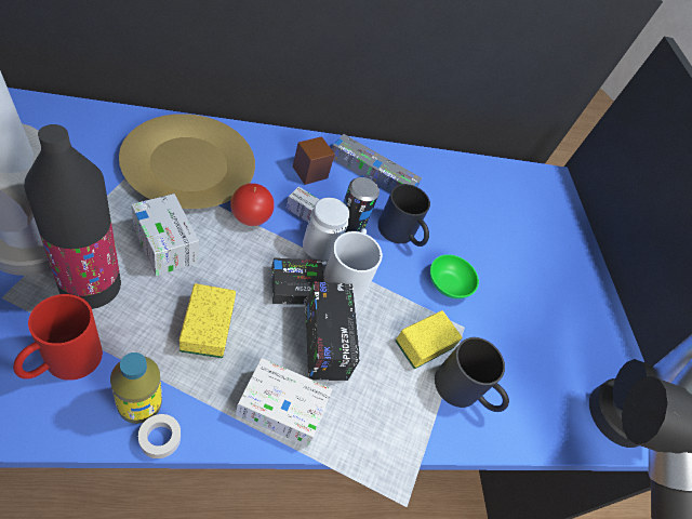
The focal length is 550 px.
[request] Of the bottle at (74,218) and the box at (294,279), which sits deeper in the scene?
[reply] The box
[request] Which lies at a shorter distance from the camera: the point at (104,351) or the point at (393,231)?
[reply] The point at (104,351)
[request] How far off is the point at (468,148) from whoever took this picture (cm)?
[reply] 138.1 cm
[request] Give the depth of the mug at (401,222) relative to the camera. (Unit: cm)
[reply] 100.0 cm
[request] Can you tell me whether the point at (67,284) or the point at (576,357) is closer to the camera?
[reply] The point at (67,284)
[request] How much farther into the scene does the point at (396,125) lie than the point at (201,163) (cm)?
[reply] 26.4 cm
